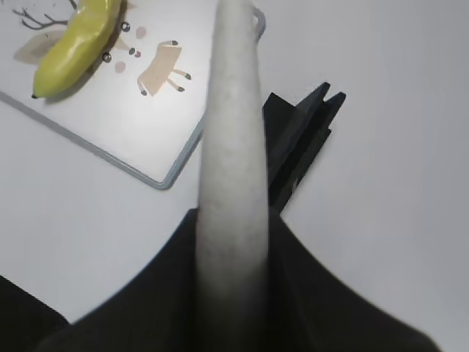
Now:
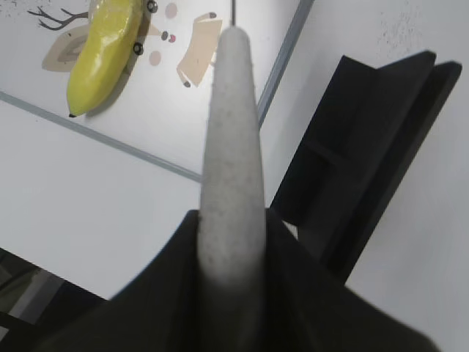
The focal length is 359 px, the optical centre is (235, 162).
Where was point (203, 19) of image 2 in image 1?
[166, 44]
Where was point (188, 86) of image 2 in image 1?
[145, 94]
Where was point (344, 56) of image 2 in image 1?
[272, 93]
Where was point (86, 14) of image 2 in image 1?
[66, 21]
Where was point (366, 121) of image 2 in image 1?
[282, 135]
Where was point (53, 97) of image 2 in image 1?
[17, 84]
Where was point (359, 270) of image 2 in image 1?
hidden
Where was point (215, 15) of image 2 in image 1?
[176, 43]
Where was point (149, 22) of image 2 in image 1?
[119, 38]
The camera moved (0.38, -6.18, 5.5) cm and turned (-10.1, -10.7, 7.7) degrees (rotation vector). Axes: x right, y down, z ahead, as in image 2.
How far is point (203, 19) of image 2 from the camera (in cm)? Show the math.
In image 1: (166, 44)
Lens distortion: small
Corrected for the turn = (166, 44) rotated by (10.1, 10.7, -7.7) degrees = (211, -21)
Disparity in y = -21 - 19 = -40 px
Pixels from centre = -21 - 162 = -183 px
Depth = (focal length × move down - pixels from centre × move ahead) / disparity = (359 × (-6.18) - (-183) × 5.5) / (-40) = (-2218.62 - (-1006.5)) / (-40) = -1212.12 / (-40) = 30.3 cm
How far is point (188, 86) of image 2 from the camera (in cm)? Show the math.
In image 1: (145, 94)
Lens distortion: small
Corrected for the turn = (145, 94) rotated by (10.1, 10.7, -7.7) degrees = (199, 37)
Disparity in y = 37 - 86 = -49 px
Pixels from centre = 37 - 162 = -125 px
Depth = (focal length × move down - pixels from centre × move ahead) / disparity = (359 × (-6.18) - (-125) × 5.5) / (-49) = (-2218.62 - (-687.5)) / (-49) = -1531.12 / (-49) = 31.2 cm
